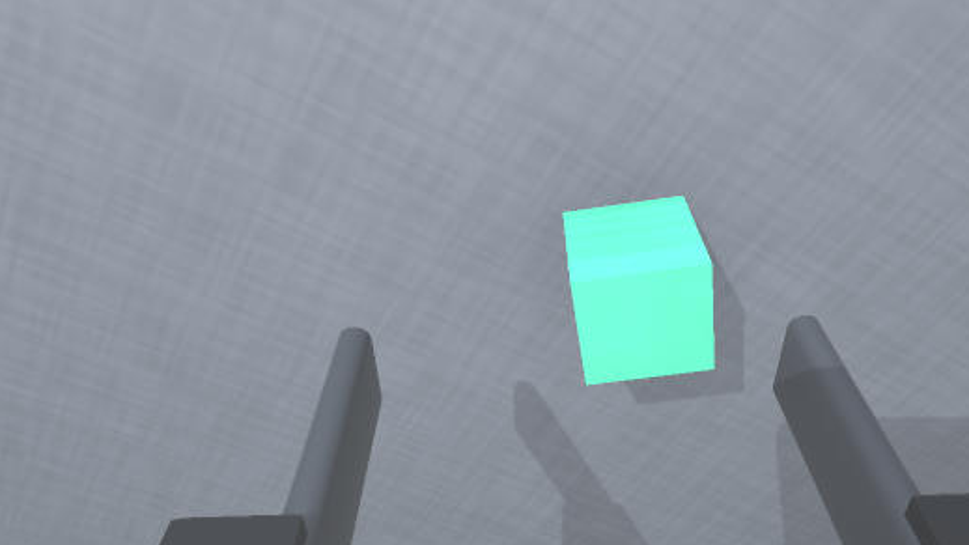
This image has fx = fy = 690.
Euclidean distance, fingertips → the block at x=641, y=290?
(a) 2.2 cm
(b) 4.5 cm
(a) 2.2 cm
